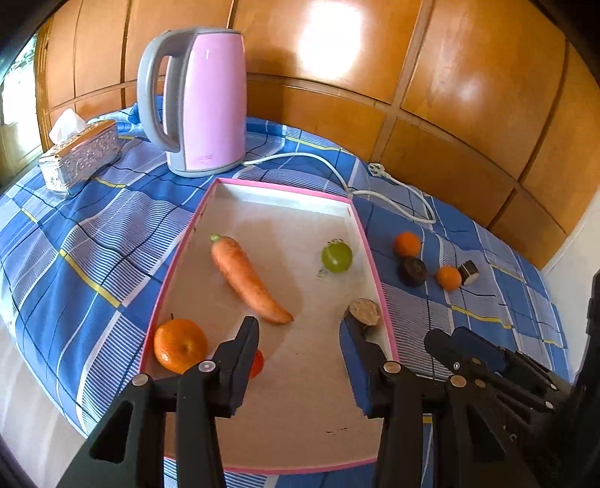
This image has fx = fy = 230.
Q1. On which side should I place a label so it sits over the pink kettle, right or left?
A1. left

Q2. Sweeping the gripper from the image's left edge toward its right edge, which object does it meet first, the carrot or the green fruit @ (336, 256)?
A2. the carrot

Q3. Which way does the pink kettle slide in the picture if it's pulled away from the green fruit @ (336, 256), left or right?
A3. left

